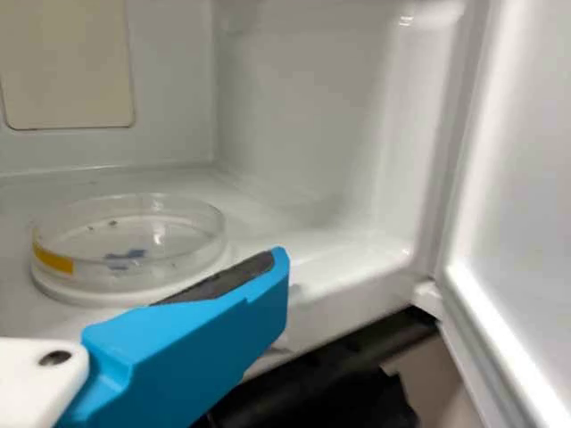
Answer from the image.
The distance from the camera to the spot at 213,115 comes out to thirty-nine centimetres.
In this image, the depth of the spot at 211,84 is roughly thirty-eight centimetres.
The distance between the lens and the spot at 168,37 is thirty-five centimetres.
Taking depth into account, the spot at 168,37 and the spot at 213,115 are eight centimetres apart.
